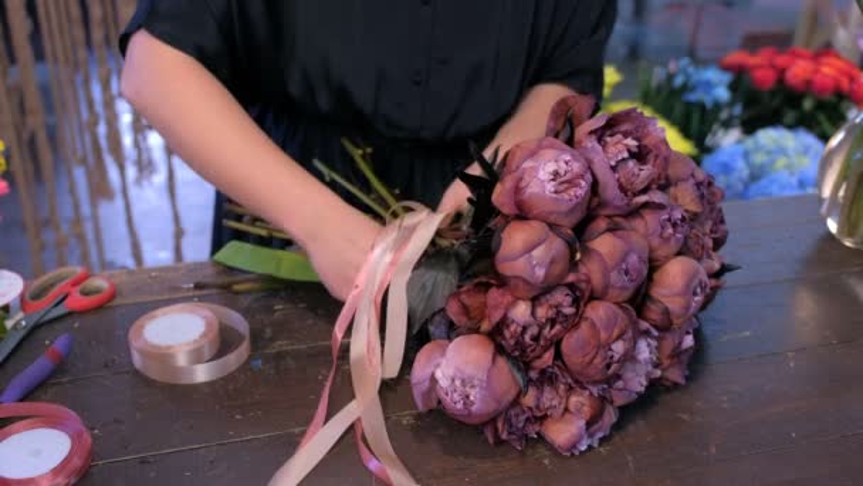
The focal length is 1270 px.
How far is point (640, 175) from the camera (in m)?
1.300
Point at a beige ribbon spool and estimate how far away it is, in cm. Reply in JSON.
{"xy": [186, 343], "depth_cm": 141.0}
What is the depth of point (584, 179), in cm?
126.3
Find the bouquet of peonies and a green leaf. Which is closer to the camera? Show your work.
Bouquet of peonies: pixel (571, 282), depth ≈ 125.5 cm
Green leaf: pixel (267, 262), depth ≈ 154.1 cm
Comparison: 125.5 < 154.1
Answer: bouquet of peonies
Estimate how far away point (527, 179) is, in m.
1.261
